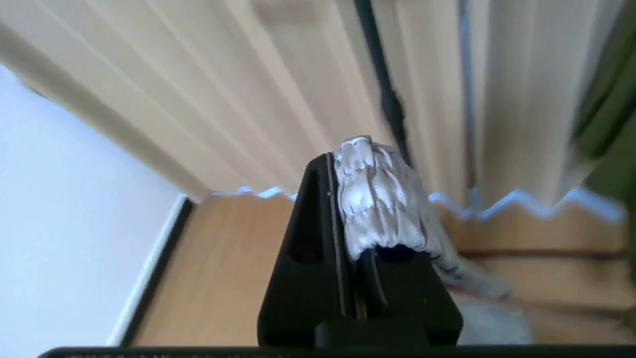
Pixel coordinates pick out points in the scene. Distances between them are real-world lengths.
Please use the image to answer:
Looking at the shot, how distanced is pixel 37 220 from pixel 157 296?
64.9cm

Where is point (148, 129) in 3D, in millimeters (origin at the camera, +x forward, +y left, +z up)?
(1292, 668, 206)

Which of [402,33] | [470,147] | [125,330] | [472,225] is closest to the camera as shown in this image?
[402,33]

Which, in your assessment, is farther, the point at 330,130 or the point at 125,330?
the point at 125,330

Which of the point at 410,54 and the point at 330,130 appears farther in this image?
the point at 330,130

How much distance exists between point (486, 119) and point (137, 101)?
1.096 metres

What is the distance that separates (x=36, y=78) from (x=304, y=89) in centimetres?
91.8

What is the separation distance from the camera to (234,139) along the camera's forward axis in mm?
1183

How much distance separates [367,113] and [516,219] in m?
0.634

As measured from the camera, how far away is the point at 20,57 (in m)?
1.001

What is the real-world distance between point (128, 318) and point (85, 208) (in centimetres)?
55.4

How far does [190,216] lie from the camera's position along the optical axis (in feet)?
5.682

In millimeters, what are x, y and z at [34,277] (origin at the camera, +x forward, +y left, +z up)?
(1155, 1015, -351)

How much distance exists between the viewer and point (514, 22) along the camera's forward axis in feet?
1.810

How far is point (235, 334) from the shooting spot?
1331 mm

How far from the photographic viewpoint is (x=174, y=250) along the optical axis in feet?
5.414

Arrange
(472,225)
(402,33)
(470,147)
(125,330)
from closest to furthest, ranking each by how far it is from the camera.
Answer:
1. (402,33)
2. (470,147)
3. (472,225)
4. (125,330)

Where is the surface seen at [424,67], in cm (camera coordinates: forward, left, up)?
(68.0, -23.5, 24.2)

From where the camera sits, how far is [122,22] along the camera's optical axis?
0.812 m

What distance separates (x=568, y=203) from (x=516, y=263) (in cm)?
25.6

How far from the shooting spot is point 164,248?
159.6cm

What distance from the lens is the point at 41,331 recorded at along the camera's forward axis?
118.8 centimetres

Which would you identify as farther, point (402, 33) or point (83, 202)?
point (83, 202)
